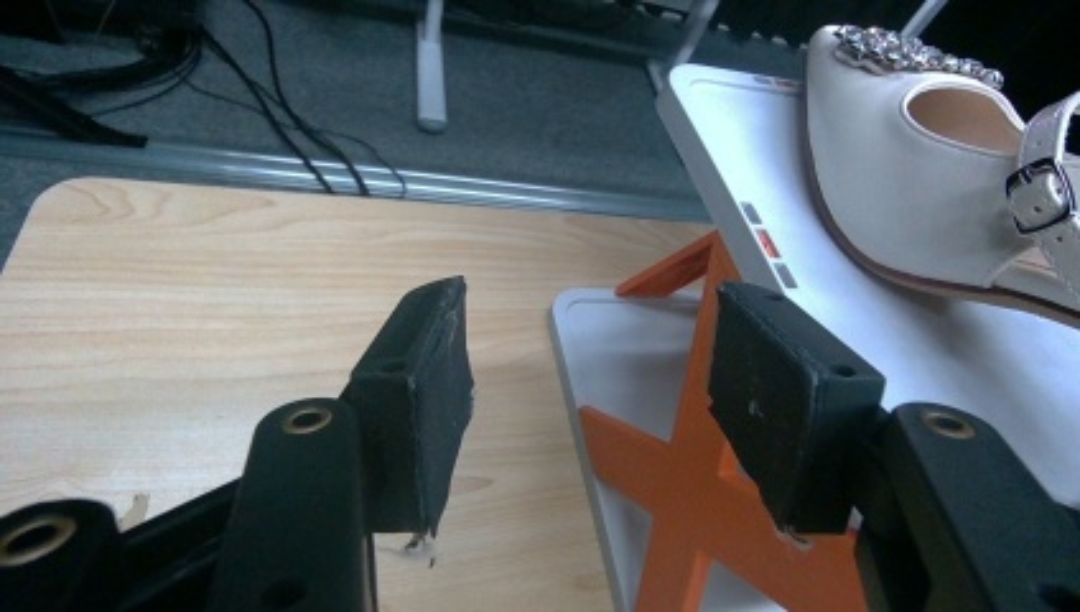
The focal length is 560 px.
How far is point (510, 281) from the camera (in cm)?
36.1
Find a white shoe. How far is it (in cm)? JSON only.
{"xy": [920, 141], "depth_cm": 16.5}
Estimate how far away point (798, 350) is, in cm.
7.8
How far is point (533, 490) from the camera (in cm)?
28.5
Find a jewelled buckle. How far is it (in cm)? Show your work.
Position in the image: (874, 49)
Opposite edges: (842, 41), (1003, 82)
Span in the image = √((1003 - 842)² + (82 - 41)²) = 166 px
Real span ≈ 5.8 cm
Distance = focal length · real span / span in the image = 560 · 5.8 / 166 = 19.6 cm
